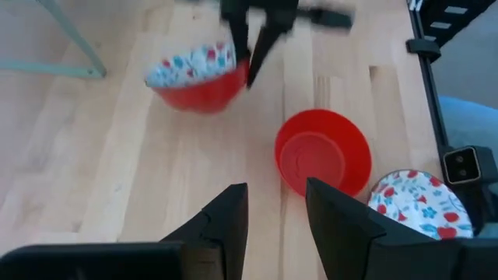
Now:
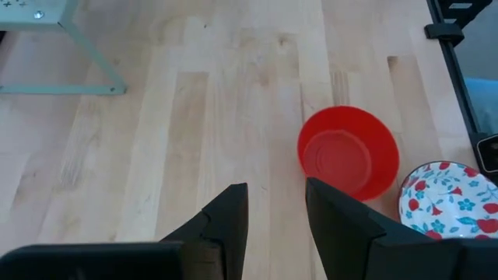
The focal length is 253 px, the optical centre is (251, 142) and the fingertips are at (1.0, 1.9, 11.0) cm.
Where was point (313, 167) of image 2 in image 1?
[290, 166]
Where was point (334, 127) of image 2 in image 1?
[313, 129]
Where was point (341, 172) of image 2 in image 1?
[317, 173]
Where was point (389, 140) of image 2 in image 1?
[363, 145]
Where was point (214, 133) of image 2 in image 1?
[193, 127]
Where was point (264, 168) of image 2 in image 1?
[240, 165]
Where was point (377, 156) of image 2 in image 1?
[350, 160]
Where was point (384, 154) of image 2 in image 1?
[358, 158]
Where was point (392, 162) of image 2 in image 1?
[365, 167]
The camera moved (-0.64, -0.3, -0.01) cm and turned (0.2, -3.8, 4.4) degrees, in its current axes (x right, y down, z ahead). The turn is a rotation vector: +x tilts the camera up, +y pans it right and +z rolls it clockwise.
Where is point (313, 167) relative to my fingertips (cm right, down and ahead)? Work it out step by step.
In image 1: (290, 166)
Lens distortion: small
Without the rotation = (290, 166) rotated by (-0.2, 3.8, -4.4) degrees = (309, 163)
Shift in x = 309 − 313 = -4 px, too small to triangulate
Estimated depth ≈ 32.9 cm
Right of the camera = (x − centre x) × depth ÷ focal length = (313 − 251) × 32.9 ÷ 253 = 8.1 cm
Down from the camera = (y − centre y) × depth ÷ focal length = (167 − 142) × 32.9 ÷ 253 = 3.3 cm
From the fingertips = (right, down, depth) − fingertips = (8.1, 3.3, 32.9) − (1.0, 1.9, 11.0) = (7.1, 1.4, 21.9) cm
Between the fingers? no
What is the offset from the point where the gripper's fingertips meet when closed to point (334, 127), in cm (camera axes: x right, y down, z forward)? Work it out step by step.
In image 1: (313, 129)
Lens distortion: small
Without the rotation = (313, 129) rotated by (-0.2, 3.8, -4.4) degrees = (330, 124)
Shift in x = 330 − 334 = -4 px, too small to triangulate
Estimated depth ≈ 34.1 cm
Right of the camera ≈ 11.4 cm
Down from the camera ≈ -2.0 cm
From the fingertips = (right, down, depth) − fingertips = (11.4, -2.0, 34.1) − (1.0, 1.9, 11.0) = (10.4, -3.9, 23.1) cm
Between the fingers? no
